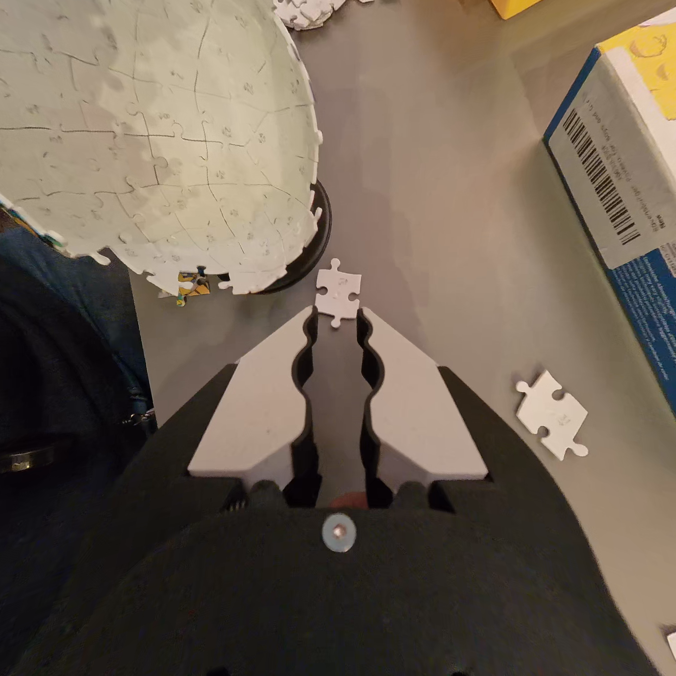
Is the point at x=258, y=100 set back farther from the camera than the point at x=168, y=383? Answer yes or no.
No.

what depth is the blue-and-yellow box @ x=621, y=164 at
A rough figure will do. Tell me briefly.
Depth: 12 centimetres.

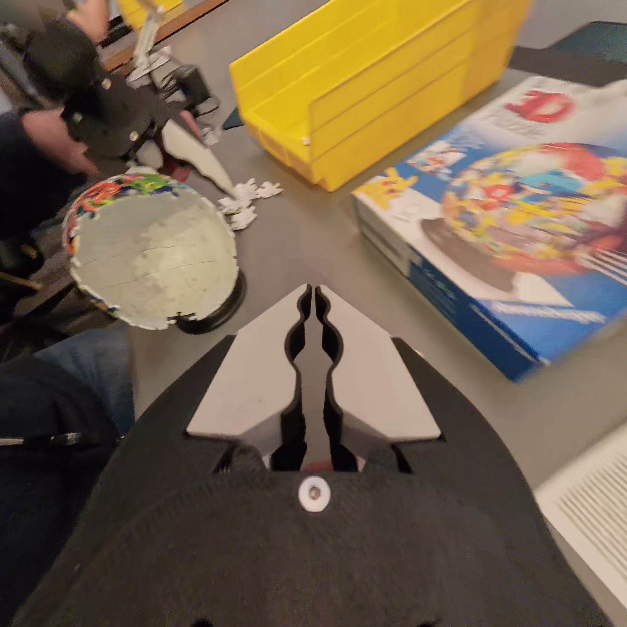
Is the puzzle ball @ x=149, y=254 set back farther from the camera than the black stand @ x=217, y=312? Answer yes or no.
No.

what depth is the point at x=474, y=16 at
A rough figure will do. Tell me briefly.
Depth: 25 centimetres.

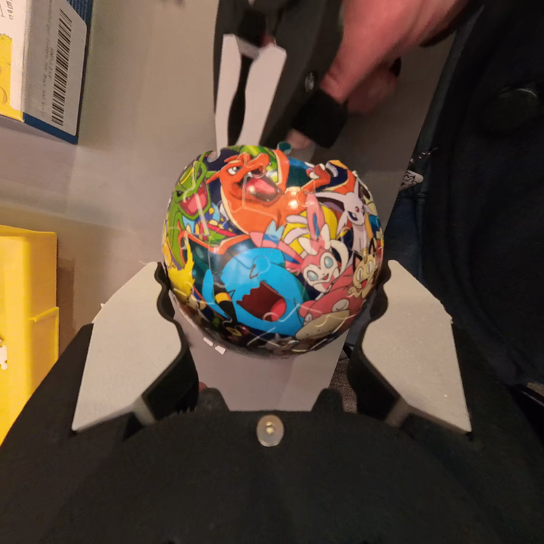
Is the point at x=212, y=164 set back farther from the camera than the cardboard box @ x=44, y=67? Answer yes or no.
No.

what depth is the point at x=286, y=78 at
A rough figure will do. Tell me briefly.
Depth: 10 centimetres.

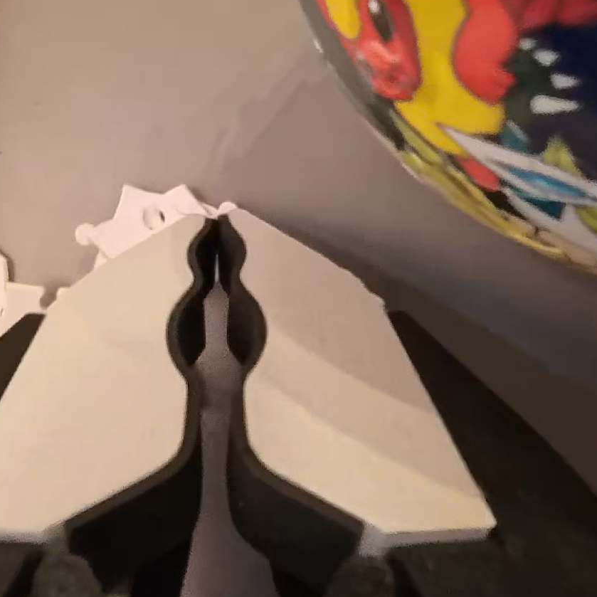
Is the point at x=30, y=299 set back farther from the camera than the point at x=578, y=187? Answer yes or no.
Yes.

what depth is the point at x=403, y=40 at
A rough figure will do. Tell me briefly.
Depth: 6 centimetres.

